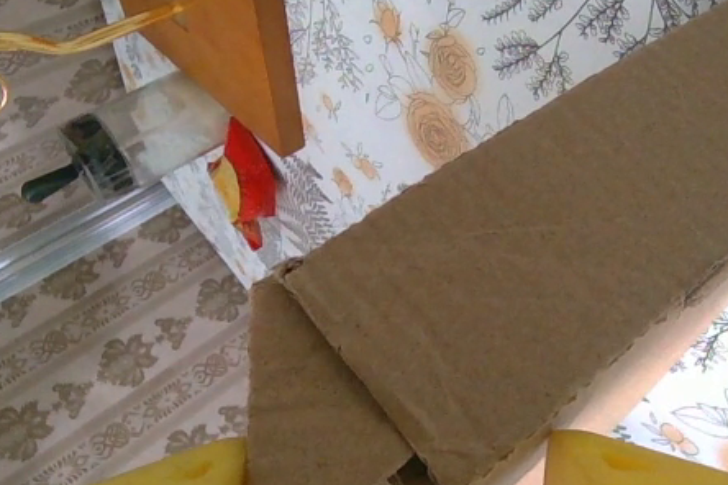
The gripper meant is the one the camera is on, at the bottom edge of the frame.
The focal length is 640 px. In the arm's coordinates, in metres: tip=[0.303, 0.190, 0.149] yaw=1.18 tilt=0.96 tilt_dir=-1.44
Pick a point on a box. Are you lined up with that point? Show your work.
Box: at (514, 302)
Going straight down, the gripper lands at: (408, 464)
Offset right in the picture ≈ -0.003 m
Offset up in the picture ≈ 0.016 m
Picture right, in the arm's axes = (cos(yaw), sin(yaw)) = (cos(1.18), sin(1.18)) = (0.381, 0.925)
Picture up, in the arm's axes = (-sin(yaw), cos(yaw)) = (-0.925, 0.381)
Move = offset right × picture right + offset up × picture up = -0.003 × (0.381, 0.925) + 0.016 × (-0.925, 0.381) = (-0.016, 0.003) m
Target = tip + move = (0.303, 0.190) + (-0.016, 0.003) = (0.287, 0.193) m
Distance to move = √((-0.016)² + 0.003²) = 0.016 m
Lined up (within 0.02 m)? 0.016 < 0.02, so yes
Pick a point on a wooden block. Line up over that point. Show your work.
Wooden block: at (228, 36)
Going straight down, the gripper lands at: (408, 464)
Offset right in the picture ≈ -0.283 m
Offset up in the picture ≈ -0.112 m, ignoring height (the point only appears above the landing spot because of the viewpoint)
Picture right, in the arm's axes = (cos(yaw), sin(yaw)) = (cos(1.18), sin(1.18)) = (0.381, 0.925)
Picture up, in the arm's axes = (-sin(yaw), cos(yaw)) = (-0.925, 0.381)
Move = offset right × picture right + offset up × picture up = -0.283 × (0.381, 0.925) + (-0.112) × (-0.925, 0.381) = (-0.004, -0.304) m
Target = tip + move = (0.303, 0.190) + (-0.004, -0.304) = (0.299, -0.114) m
Distance to move = √((-0.004)² + (-0.304)²) = 0.304 m
Lined up to begin with (within 0.02 m)? 0.304 ≥ 0.02, so no
